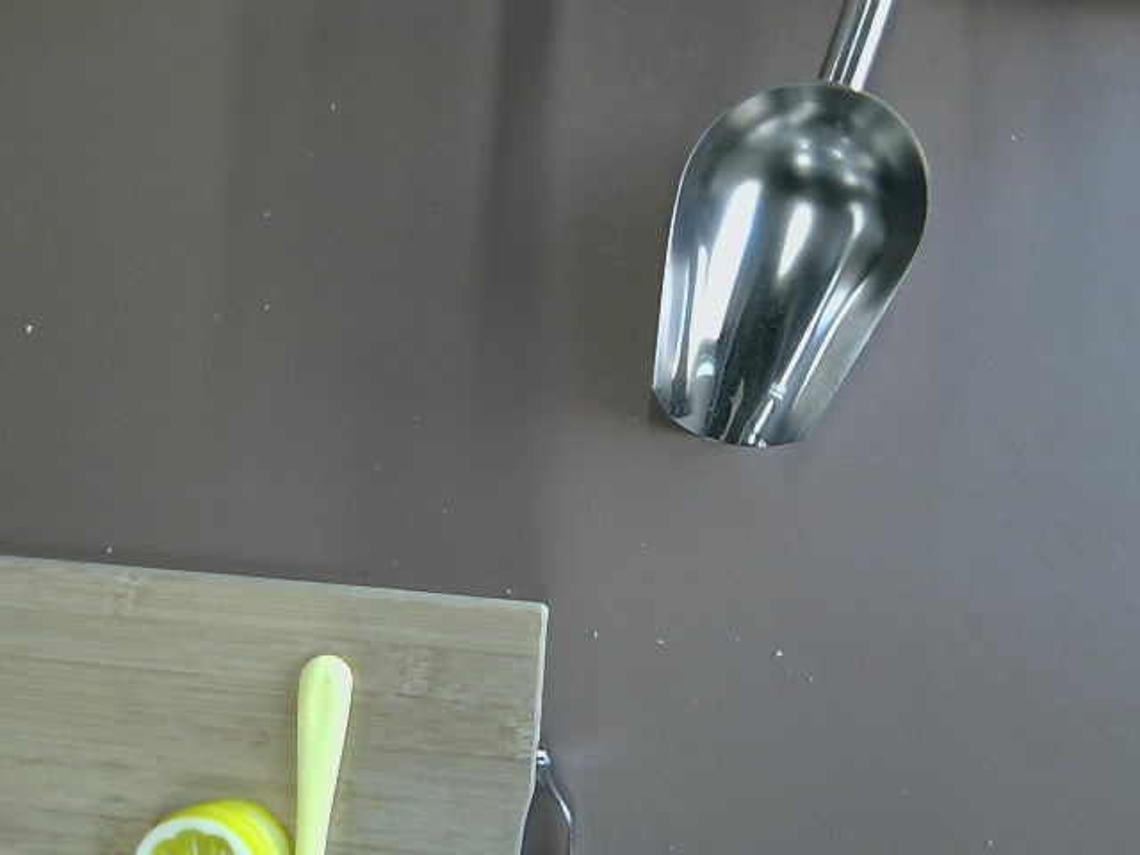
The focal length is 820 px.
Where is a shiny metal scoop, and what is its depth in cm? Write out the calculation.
Position in the image: (802, 196)
Endpoints: (681, 179), (911, 256)
Size in the image = √((911 − 681)² + (256 − 179)²) = 243 px
Actual size ≈ 9.4 cm
Depth = focal length × actual size / size in the image = 820 × 9.4 / 243 = 31.7 cm
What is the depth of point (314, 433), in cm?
37.2
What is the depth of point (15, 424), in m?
0.381
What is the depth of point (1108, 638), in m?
0.351
